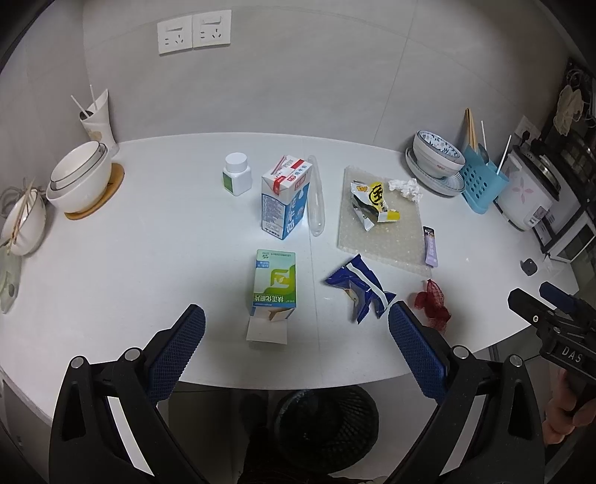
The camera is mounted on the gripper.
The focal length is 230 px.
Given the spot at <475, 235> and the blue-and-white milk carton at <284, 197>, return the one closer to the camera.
The blue-and-white milk carton at <284, 197>
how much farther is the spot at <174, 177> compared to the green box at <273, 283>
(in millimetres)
150 millimeters
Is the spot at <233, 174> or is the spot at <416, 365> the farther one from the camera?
The spot at <233, 174>
